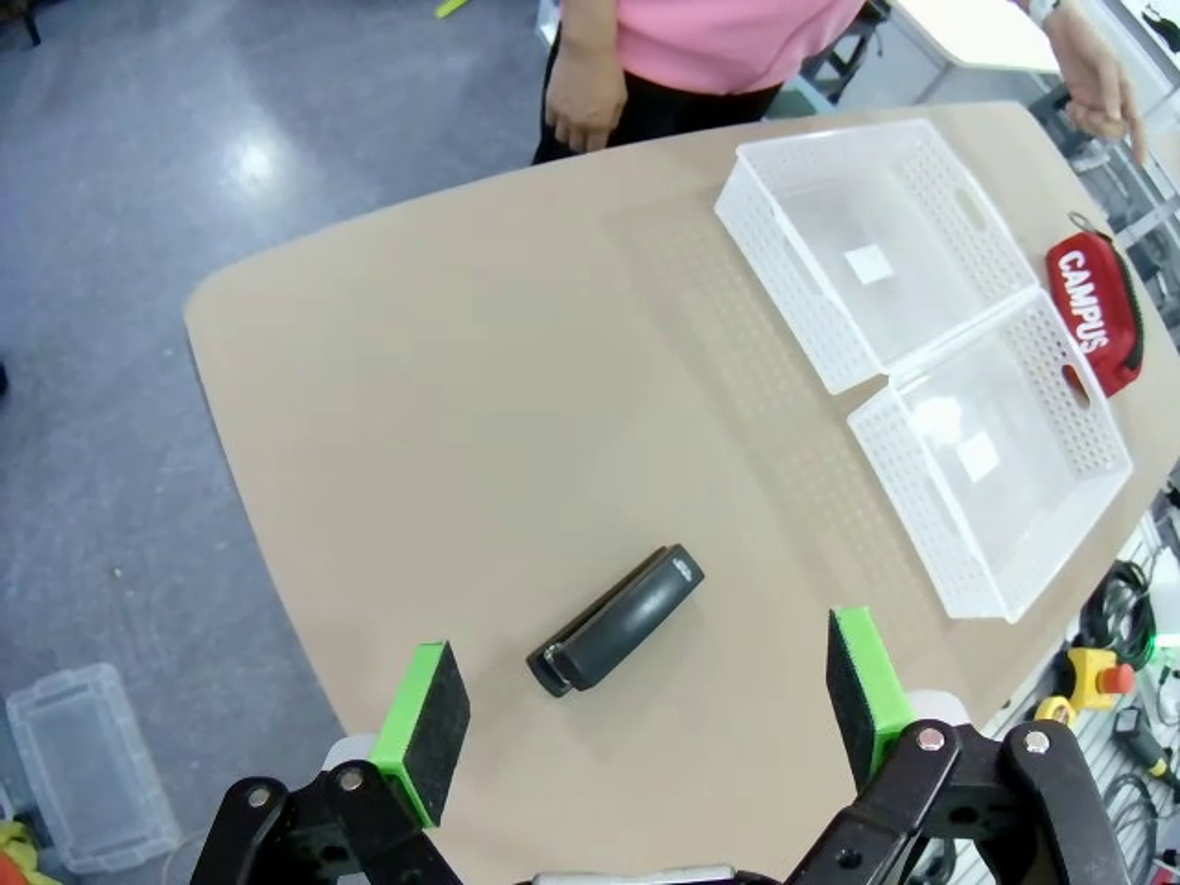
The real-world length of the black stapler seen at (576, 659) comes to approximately 12.2 cm.
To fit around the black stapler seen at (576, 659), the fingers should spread 3.6 cm.
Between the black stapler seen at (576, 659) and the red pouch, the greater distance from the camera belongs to the red pouch.
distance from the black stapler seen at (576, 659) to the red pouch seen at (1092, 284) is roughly 74.1 cm
